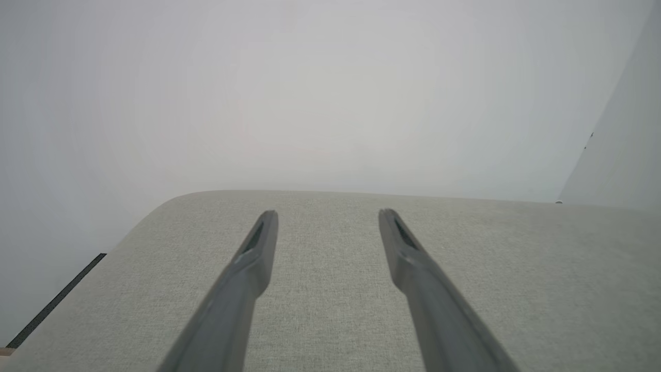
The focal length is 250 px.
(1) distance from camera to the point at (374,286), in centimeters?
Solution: 26.3 cm.
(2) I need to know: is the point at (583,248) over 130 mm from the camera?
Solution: Yep.
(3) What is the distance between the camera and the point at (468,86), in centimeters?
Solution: 52.3 cm.
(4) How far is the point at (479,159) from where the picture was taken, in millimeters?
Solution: 606 mm.
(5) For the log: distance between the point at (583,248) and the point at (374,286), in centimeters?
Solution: 29.1 cm.
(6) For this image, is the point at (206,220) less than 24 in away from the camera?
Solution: Yep.
